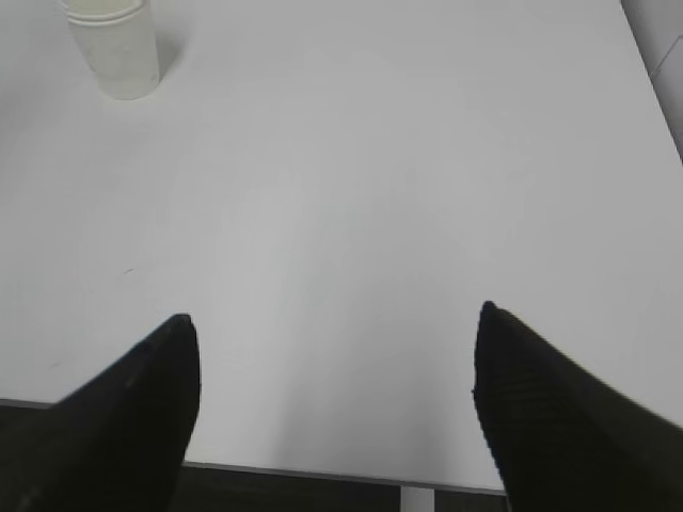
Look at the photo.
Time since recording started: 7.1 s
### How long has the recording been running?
7.1 seconds

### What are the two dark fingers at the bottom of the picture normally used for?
Gripping and picking things up

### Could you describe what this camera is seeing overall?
The view looks down on a mostly bare, pale tabletop with a light-coloured, tapered object like a cup near the top left. Two dark gripper fingers reach in from the bottom corners, and the table's front edge runs along the bottom.

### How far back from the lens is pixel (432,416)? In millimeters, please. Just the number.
324

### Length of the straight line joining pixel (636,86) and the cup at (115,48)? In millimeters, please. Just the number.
469

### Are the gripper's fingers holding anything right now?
No, nothing is between them.

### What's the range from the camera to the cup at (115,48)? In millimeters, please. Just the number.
405

